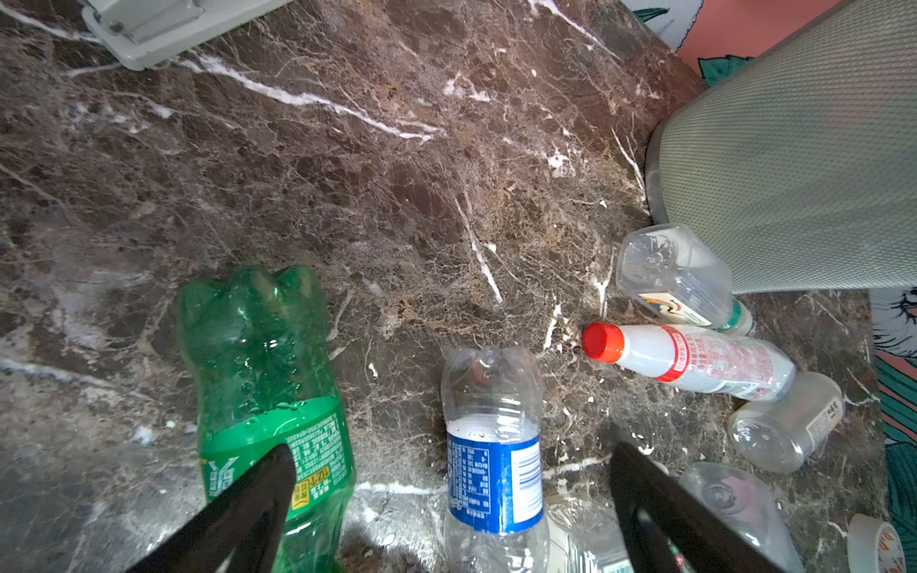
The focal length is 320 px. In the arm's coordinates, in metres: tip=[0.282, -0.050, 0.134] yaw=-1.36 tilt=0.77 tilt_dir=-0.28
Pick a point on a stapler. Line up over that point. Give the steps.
Stapler: pixel (164, 29)
Going straight down, the gripper lands at: (362, 400)
Offset right in the picture: about -0.121 m
Offset up in the picture: about 0.194 m
Picture right, in the arm's axes = (cos(yaw), sin(yaw)) = (cos(-1.36), sin(-1.36)) = (0.209, -0.978)
Picture up, in the arm's axes = (-sin(yaw), cos(yaw)) = (0.978, 0.209)
Move = offset right * picture right + offset up * picture up = -0.121 * (0.209, -0.978) + 0.194 * (0.978, 0.209) = (0.164, 0.159) m
Goal = tip + move = (0.282, -0.050) + (0.164, 0.159) = (0.446, 0.109) m
Distance to move = sqrt(0.164^2 + 0.159^2) = 0.228 m
Lined up before moving (within 0.02 m)? 0.228 >= 0.02, so no
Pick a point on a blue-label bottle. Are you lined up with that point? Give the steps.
Blue-label bottle: pixel (491, 476)
Going straight down, the gripper lands at: (362, 400)
Offset right in the picture: about 0.059 m
Offset up in the picture: about -0.033 m
Picture right, in the arm's axes = (cos(yaw), sin(yaw)) = (cos(-1.36), sin(-1.36)) = (0.209, -0.978)
Picture up, in the arm's axes = (-sin(yaw), cos(yaw)) = (0.978, 0.209)
Move = offset right * picture right + offset up * picture up = 0.059 * (0.209, -0.978) + (-0.033) * (0.978, 0.209) = (-0.020, -0.065) m
Goal = tip + move = (0.282, -0.050) + (-0.020, -0.065) = (0.262, -0.115) m
Distance to move = sqrt((-0.020)^2 + (-0.065)^2) = 0.068 m
Lined up (within 0.02 m)? 0.068 >= 0.02, so no
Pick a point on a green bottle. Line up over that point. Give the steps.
Green bottle: pixel (262, 357)
Going straight down, the gripper lands at: (362, 400)
Offset right in the picture: about -0.054 m
Offset up in the picture: about 0.027 m
Picture right, in the arm's axes = (cos(yaw), sin(yaw)) = (cos(-1.36), sin(-1.36)) = (0.209, -0.978)
Picture up, in the arm's axes = (-sin(yaw), cos(yaw)) = (0.978, 0.209)
Move = offset right * picture right + offset up * picture up = -0.054 * (0.209, -0.978) + 0.027 * (0.978, 0.209) = (0.015, 0.058) m
Goal = tip + move = (0.282, -0.050) + (0.015, 0.058) = (0.297, 0.008) m
Distance to move = sqrt(0.015^2 + 0.058^2) = 0.060 m
Lined up before moving (within 0.02 m)? 0.060 >= 0.02, so no
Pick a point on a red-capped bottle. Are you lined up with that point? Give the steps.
Red-capped bottle: pixel (694, 362)
Going straight down, the gripper lands at: (362, 400)
Offset right in the picture: about 0.260 m
Offset up in the picture: about 0.018 m
Picture right, in the arm's axes = (cos(yaw), sin(yaw)) = (cos(-1.36), sin(-1.36)) = (0.209, -0.978)
Picture up, in the arm's axes = (-sin(yaw), cos(yaw)) = (0.978, 0.209)
Move = offset right * picture right + offset up * picture up = 0.260 * (0.209, -0.978) + 0.018 * (0.978, 0.209) = (0.072, -0.251) m
Goal = tip + move = (0.282, -0.050) + (0.072, -0.251) = (0.354, -0.301) m
Distance to move = sqrt(0.072^2 + (-0.251)^2) = 0.261 m
Lined up (within 0.02 m)? 0.261 >= 0.02, so no
